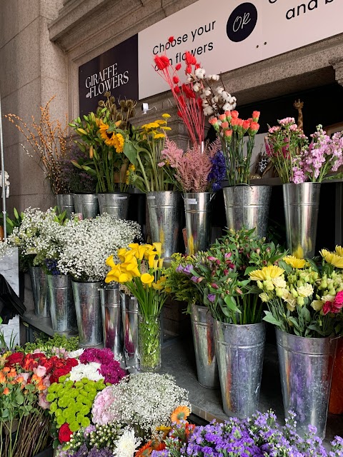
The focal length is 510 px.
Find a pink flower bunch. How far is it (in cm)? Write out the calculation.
Location: (191, 165)
Edges: (165, 144), (210, 181)
Span in pixels = √((210 − 165)² + (181 − 144)²) = 58 px
Real span ≈ 25.9 cm
Depth = focal length × real span / span in pixels = 510 × 25.9 / 58 = 227.7 cm
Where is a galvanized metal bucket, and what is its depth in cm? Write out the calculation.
Location: (306, 378)
Edges: (301, 337), (316, 434)
Span in pixels = √((316 − 301)² + (434 − 337)²) = 98 px
Real span ≈ 33.9 cm
Depth = focal length × real span / span in pixels = 510 × 33.9 / 98 = 176.4 cm
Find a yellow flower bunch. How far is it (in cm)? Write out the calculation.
Location: (141, 275)
Edges: (128, 246), (159, 312)
Span in pixels = √((159 − 128)² + (312 − 246)²) = 73 px
Real span ≈ 31.8 cm
Depth = focal length × real span / span in pixels = 510 × 31.8 / 73 = 222.2 cm
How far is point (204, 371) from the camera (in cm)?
215.2
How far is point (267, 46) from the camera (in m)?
2.364
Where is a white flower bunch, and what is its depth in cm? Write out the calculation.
Location: (93, 245)
Edges: (57, 268), (132, 221)
Span in pixels = √((132 − 57)² + (268 − 221)²) = 89 px
Real span ≈ 43.2 cm
Depth = focal length × real span / span in pixels = 510 × 43.2 / 89 = 247.6 cm
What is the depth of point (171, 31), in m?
2.844
